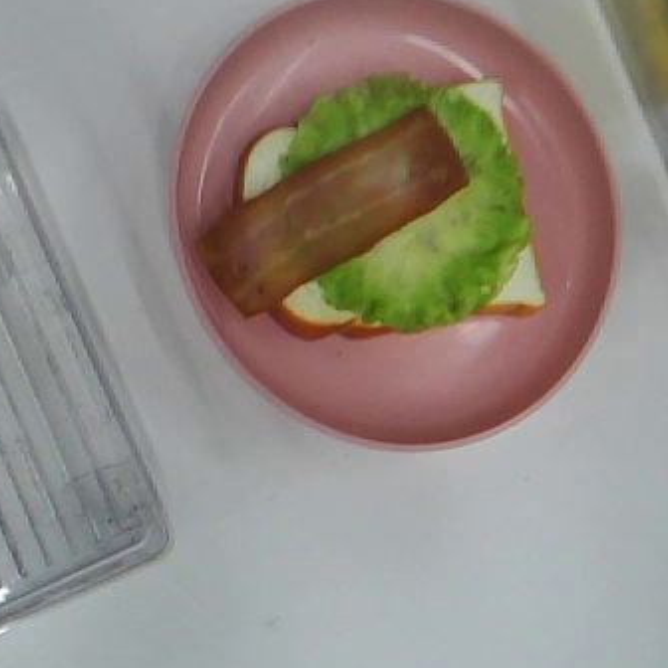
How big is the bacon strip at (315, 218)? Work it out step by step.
Physical size ≈ 12.3 cm
Opposite edges: (215, 279), (450, 138)
Size in the image = √((450 - 215)² + (279 - 138)²) = 274 px
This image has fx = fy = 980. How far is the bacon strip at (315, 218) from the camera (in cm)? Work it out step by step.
Distance from the camera = focal length · physical size / size in the image = 980 · 12.3 / 274 = 44.0 cm
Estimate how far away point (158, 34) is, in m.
0.454
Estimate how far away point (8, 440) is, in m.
0.421
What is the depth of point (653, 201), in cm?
50.1
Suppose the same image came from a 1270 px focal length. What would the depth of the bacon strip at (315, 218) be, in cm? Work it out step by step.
Distance from the camera = focal length · physical size / size in the image = 1270 · 12.3 / 274 = 57.0 cm
